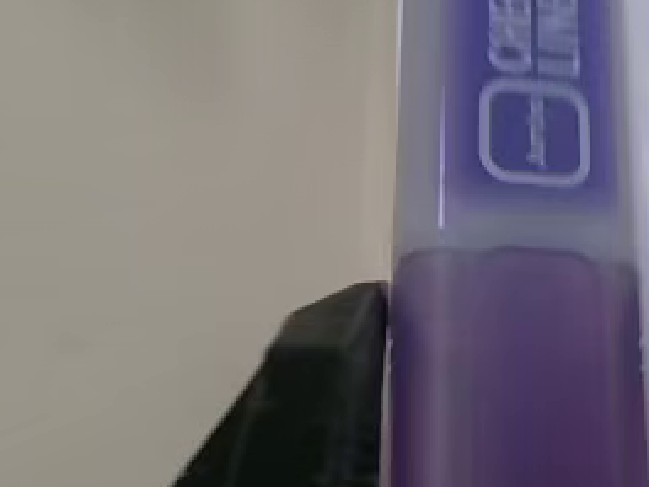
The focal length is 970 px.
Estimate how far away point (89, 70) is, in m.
0.14
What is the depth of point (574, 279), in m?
0.10
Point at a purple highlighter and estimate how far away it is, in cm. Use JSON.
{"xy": [519, 485], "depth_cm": 9.2}
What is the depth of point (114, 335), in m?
0.13
